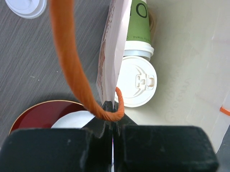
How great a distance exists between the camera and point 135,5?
0.836 feet

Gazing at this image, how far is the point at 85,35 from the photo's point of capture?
1.180 feet

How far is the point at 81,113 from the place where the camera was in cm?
37.3

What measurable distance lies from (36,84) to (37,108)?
6.6 centimetres

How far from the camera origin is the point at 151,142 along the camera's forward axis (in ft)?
0.106

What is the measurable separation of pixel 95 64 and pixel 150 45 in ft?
0.563

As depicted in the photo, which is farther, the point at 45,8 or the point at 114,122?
the point at 45,8

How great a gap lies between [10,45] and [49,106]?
0.182 m

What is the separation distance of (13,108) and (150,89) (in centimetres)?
38.3

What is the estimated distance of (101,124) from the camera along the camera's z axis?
85 millimetres

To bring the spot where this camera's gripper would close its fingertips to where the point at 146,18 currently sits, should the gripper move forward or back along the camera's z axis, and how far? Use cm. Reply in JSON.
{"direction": "forward", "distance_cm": 11.9}

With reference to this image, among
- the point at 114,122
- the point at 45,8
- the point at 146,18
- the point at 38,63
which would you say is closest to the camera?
the point at 114,122

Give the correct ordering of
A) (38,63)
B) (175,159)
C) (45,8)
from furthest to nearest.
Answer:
(38,63), (45,8), (175,159)

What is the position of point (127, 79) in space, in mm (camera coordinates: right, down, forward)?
(20, -13, 242)

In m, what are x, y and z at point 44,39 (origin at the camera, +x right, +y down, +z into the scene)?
(-0.177, -0.119, 0.354)

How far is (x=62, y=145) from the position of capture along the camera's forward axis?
0.032 meters

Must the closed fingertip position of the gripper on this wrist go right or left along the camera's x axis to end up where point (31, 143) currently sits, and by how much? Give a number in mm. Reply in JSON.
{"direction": "left", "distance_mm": 16}

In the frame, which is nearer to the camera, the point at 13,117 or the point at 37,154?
the point at 37,154

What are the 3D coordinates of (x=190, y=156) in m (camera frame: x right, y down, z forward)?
(0.016, 0.015, 0.030)

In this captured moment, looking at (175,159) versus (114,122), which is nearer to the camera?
(175,159)

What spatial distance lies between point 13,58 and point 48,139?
1.366 ft

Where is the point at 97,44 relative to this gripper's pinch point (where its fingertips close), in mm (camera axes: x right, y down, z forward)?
(-44, -128, 220)

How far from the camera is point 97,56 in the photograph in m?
0.377

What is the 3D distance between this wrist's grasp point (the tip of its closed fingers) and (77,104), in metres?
0.260

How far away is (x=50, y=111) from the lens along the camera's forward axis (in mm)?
399

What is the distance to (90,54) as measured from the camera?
1.226ft

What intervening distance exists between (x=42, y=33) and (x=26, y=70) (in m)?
0.107
